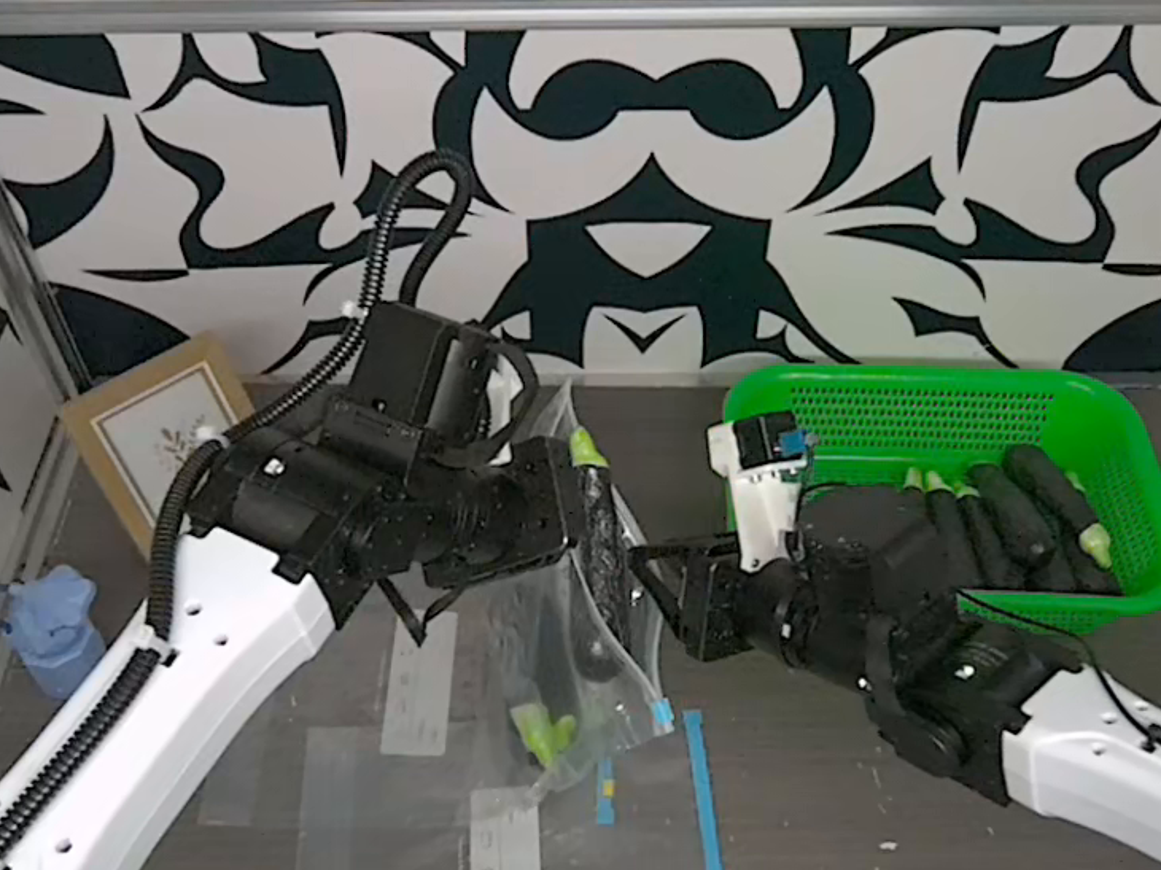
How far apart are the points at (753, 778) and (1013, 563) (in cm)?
30.1
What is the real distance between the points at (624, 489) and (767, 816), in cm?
31.3
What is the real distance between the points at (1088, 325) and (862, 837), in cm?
62.1
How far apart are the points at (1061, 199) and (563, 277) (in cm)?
47.0
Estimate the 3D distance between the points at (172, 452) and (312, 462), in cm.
54.8
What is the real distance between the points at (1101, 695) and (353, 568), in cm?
35.4
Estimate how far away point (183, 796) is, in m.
0.476
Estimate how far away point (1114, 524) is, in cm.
106.2
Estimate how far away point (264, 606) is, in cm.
48.1
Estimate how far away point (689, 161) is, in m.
1.080
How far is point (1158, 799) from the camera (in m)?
0.524
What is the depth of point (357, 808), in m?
0.938
